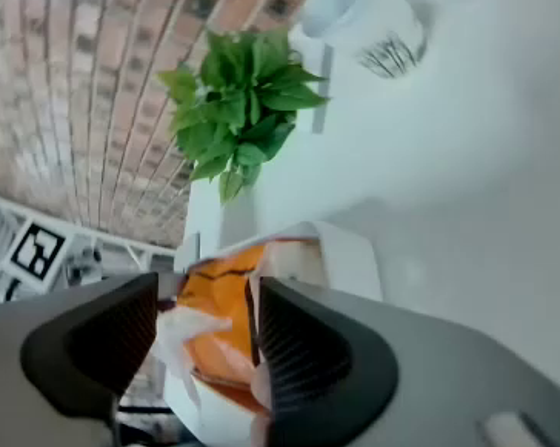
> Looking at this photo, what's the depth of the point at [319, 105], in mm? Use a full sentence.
Looking through the camera, the point at [319, 105] is about 218 millimeters away.
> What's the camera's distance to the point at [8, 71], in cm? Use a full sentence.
The estimated depth of the point at [8, 71] from the camera is 22.3 centimeters.
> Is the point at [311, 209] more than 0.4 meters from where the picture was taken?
no
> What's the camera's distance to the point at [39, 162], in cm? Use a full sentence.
From the lens, the point at [39, 162] is about 57.1 centimeters away.
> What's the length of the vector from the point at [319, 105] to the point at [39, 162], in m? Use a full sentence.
Going straight from the point at [319, 105] to the point at [39, 162] covers 1.028 meters.
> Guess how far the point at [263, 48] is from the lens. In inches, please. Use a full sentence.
The distance between the lens and the point at [263, 48] is 7.1 inches.
